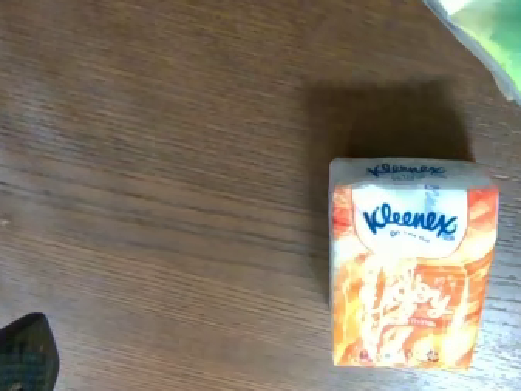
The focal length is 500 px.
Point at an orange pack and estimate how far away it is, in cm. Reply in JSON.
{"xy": [415, 206], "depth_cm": 15.4}
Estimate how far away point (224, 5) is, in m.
0.162
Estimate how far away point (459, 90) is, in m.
0.171
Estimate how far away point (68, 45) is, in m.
0.168
